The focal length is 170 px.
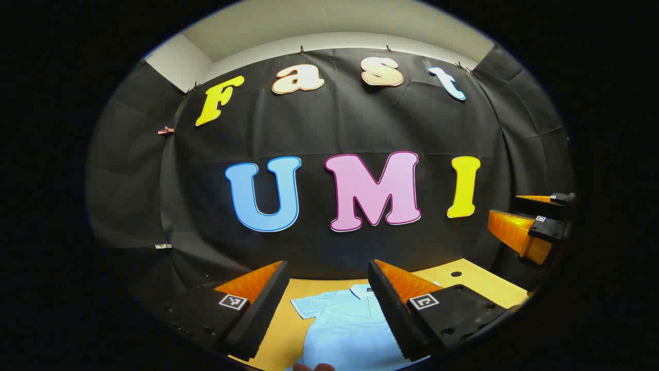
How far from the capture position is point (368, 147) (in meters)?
0.59

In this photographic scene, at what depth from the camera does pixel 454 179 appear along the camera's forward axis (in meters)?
0.56

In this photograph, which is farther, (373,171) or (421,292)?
(373,171)

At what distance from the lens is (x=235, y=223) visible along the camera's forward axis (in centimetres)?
63.5

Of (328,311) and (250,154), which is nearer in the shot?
(328,311)

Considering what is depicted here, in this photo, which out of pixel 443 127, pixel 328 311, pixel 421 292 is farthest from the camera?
pixel 443 127

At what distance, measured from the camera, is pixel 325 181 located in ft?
1.98

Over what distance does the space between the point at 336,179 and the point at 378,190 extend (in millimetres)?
161

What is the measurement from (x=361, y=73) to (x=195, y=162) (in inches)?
37.05

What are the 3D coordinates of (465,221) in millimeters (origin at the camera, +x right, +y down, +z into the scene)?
(645, 172, 566)

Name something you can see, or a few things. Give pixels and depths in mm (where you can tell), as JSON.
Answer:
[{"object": "black cloth wall", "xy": [360, 129], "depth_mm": 594}, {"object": "shirt", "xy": [342, 322]}, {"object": "yellow wooden table", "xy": [479, 283]}]

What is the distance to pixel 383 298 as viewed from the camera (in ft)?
0.29

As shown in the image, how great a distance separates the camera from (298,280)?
2.322 ft

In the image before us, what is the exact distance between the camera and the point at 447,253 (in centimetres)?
59.3

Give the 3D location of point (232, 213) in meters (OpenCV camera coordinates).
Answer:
(-0.418, 0.121, 0.629)

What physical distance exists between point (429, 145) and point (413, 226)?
385mm

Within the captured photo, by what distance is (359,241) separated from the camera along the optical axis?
0.62 meters

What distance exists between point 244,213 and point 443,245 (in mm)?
907
